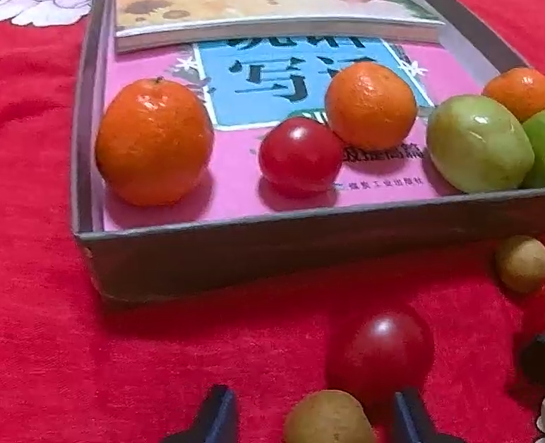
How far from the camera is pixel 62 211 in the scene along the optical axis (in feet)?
0.494

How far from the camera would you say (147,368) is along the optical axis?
0.390 feet

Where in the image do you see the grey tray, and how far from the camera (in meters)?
[327,244], 0.133 meters

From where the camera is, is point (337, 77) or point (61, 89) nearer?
point (337, 77)

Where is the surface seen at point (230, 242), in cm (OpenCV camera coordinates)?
(-1.2, 0.6, 11.9)

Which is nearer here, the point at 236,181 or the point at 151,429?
the point at 151,429

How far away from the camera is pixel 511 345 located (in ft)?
0.448

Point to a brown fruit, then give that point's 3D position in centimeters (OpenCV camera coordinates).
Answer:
(329, 438), at (1.4, 5.5, 10.1)

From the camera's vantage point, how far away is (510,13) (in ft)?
1.034

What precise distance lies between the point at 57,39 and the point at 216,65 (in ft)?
0.333

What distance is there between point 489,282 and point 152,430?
131 millimetres

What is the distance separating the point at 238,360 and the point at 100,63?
0.155m

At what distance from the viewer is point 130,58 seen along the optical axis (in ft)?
0.687

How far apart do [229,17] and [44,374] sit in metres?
0.196

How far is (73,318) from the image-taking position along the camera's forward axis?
4.90 inches

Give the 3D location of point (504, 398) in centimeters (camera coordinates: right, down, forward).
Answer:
(7.9, 5.9, 12.5)

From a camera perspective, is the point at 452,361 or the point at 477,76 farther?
the point at 477,76

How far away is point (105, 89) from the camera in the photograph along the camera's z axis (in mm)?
192

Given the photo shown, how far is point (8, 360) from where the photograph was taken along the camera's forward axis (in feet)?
0.371
